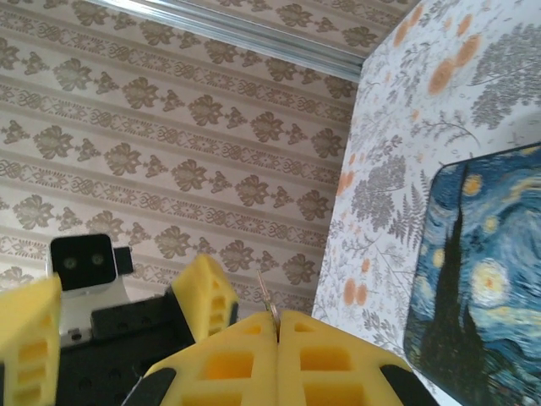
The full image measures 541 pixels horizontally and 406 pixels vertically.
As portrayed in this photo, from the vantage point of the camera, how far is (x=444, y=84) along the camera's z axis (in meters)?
0.366

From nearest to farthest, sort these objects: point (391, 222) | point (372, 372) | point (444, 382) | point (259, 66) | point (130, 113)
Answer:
point (372, 372), point (444, 382), point (391, 222), point (130, 113), point (259, 66)

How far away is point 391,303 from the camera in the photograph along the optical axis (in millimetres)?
367

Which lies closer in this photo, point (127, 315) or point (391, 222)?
point (127, 315)

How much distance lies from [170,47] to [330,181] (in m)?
0.444

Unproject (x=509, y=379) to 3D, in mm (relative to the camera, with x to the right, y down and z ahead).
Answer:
(100, 74, 138)

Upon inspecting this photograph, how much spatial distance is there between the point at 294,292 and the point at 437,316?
1.764 ft

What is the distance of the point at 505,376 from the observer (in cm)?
14.0

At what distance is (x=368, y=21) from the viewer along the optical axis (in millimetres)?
608

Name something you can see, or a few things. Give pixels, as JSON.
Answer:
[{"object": "key", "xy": [264, 290]}]

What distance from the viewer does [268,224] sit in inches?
27.86

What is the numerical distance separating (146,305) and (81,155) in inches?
20.97

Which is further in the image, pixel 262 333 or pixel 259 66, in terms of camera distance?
pixel 259 66

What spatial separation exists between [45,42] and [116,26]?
14.1 cm

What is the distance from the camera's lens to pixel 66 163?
2.135 feet

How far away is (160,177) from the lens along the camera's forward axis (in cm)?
67.8

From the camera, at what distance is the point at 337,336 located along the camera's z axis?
7.5 cm

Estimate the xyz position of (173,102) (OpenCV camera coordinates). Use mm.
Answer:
(-208, -209, 688)
